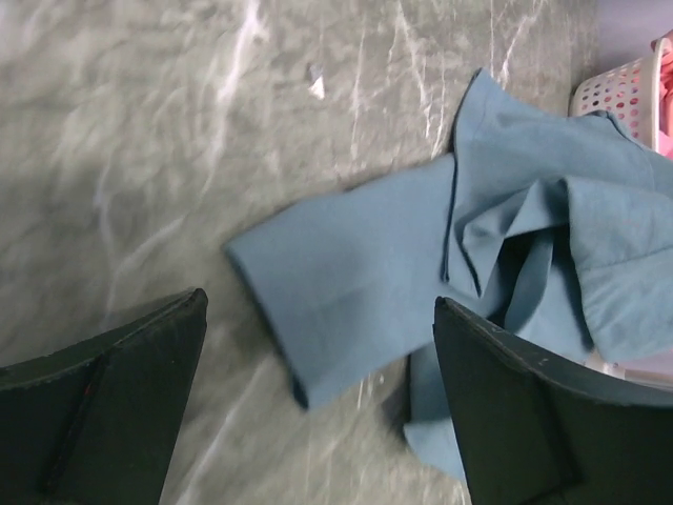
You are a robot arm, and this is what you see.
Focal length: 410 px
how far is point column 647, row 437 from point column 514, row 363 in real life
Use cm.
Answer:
3.6
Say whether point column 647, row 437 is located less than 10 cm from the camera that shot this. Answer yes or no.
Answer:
yes
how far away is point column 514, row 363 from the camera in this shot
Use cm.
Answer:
8.5
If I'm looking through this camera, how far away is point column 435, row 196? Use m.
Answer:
0.242
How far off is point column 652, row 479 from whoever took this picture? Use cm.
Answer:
5.1
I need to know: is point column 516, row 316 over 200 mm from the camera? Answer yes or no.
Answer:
yes
